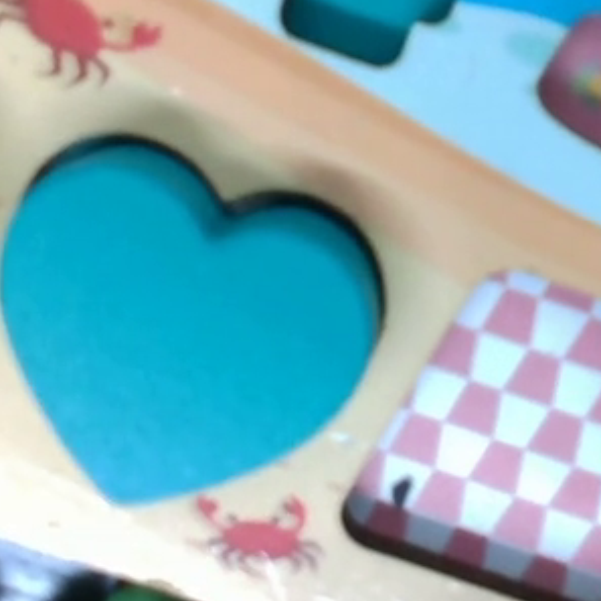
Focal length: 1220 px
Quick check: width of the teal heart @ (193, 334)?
About 3.0 centimetres
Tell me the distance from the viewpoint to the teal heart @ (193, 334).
About 10.1 centimetres
